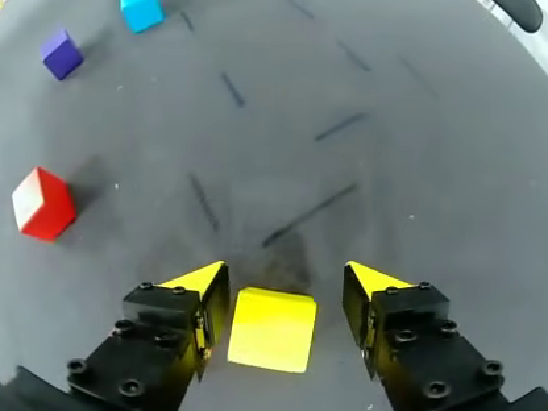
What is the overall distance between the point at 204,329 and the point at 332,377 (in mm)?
73

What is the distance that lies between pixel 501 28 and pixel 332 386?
1.126ft

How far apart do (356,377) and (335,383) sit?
1.1 cm

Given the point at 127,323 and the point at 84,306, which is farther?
the point at 84,306

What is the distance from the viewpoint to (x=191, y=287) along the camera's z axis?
9.3 cm

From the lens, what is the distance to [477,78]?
15.4 cm

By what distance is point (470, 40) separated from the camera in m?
0.165

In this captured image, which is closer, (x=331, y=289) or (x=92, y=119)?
(x=331, y=289)

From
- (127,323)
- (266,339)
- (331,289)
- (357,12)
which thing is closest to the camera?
(127,323)

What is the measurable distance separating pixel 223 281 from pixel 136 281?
0.059 metres

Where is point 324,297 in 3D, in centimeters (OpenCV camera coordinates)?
(2.3, 4.5, 12.8)

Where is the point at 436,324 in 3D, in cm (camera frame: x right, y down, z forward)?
(4.7, 3.7, 6.7)

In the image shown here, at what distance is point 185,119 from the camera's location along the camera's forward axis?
156 millimetres

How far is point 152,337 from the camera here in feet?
0.230

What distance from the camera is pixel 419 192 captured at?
0.137 metres

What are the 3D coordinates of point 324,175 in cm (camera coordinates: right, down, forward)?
(2.6, -1.5, 14.3)

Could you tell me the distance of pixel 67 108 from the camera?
6.56 inches

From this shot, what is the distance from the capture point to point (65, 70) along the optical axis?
6.71 inches

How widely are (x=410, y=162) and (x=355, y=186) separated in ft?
0.121

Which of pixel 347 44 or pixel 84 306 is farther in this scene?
pixel 347 44

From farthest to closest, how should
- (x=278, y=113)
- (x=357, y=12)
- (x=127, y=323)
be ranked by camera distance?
(x=357, y=12) > (x=278, y=113) > (x=127, y=323)

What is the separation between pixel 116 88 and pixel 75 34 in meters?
0.129

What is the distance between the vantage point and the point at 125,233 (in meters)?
0.141
